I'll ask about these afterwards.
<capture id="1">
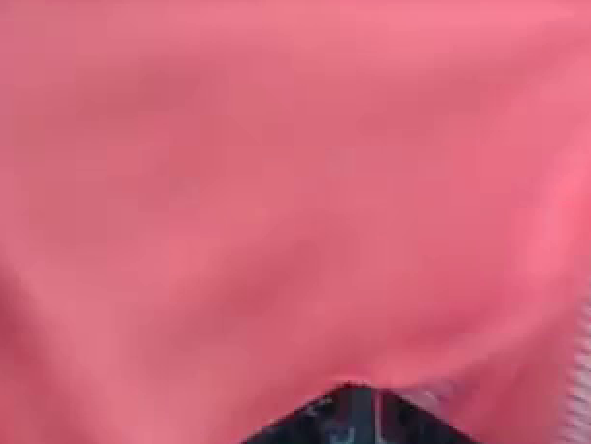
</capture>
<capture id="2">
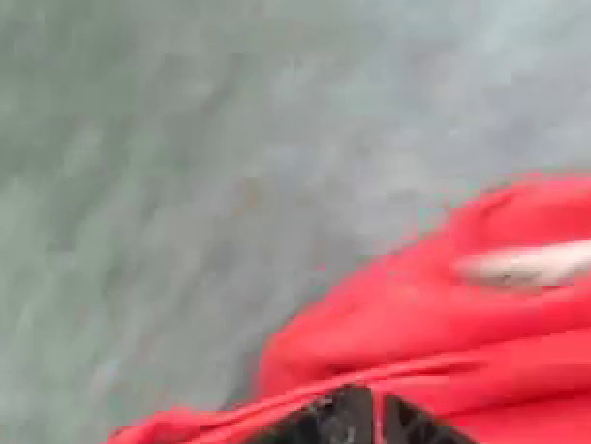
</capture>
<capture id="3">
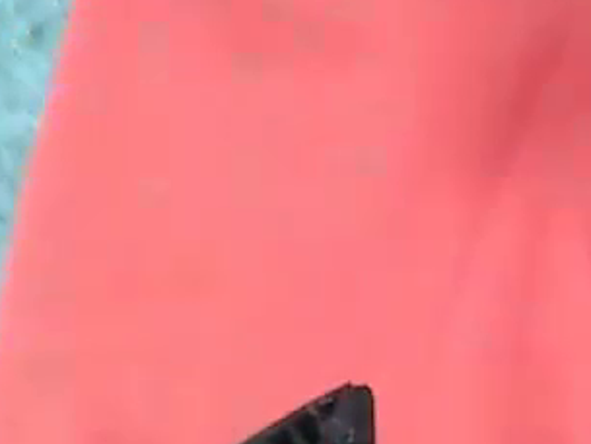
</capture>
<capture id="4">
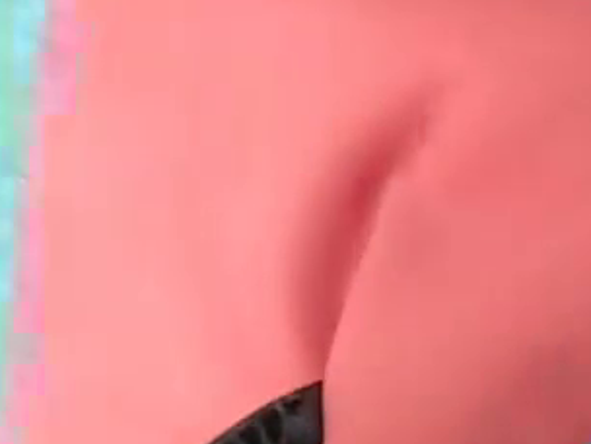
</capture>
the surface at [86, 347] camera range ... 191 mm
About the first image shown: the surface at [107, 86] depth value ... 123 mm
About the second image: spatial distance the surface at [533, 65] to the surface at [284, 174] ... 59 mm
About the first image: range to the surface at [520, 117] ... 117 mm
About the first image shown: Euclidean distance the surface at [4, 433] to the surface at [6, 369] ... 12 mm
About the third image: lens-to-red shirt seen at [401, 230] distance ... 192 mm
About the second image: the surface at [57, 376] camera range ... 205 mm
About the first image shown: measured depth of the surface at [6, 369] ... 140 mm
